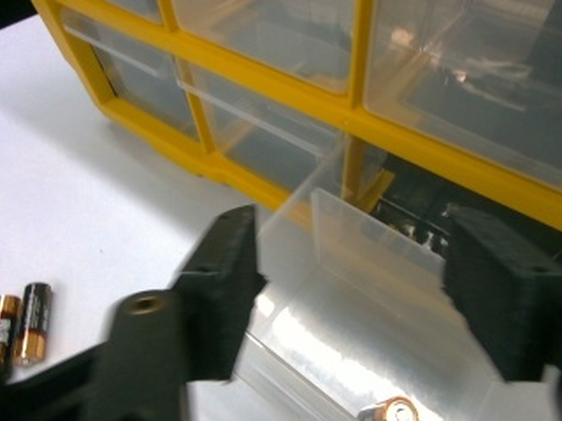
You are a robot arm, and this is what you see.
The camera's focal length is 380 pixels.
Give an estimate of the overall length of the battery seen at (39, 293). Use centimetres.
5

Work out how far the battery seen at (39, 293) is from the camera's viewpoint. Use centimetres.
23

